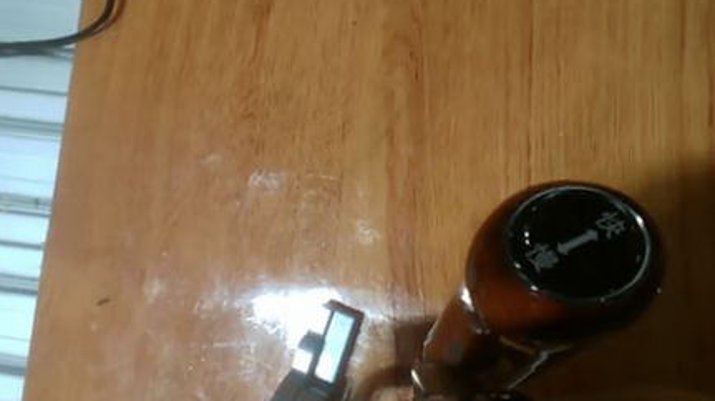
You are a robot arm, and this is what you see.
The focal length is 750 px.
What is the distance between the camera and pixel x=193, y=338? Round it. The distance between the lens and pixel x=193, y=338 is 41cm.
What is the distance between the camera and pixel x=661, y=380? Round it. The distance between the lens and pixel x=661, y=380 is 40cm.
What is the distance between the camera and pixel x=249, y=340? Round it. The distance between the lens and pixel x=249, y=340 is 41cm.
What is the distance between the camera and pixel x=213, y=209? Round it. The distance between the lens and pixel x=213, y=209 is 42cm.
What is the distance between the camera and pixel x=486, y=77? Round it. The distance between the lens and pixel x=486, y=77 is 42cm.
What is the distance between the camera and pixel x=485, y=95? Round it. The distance between the lens and pixel x=485, y=95 is 42cm.
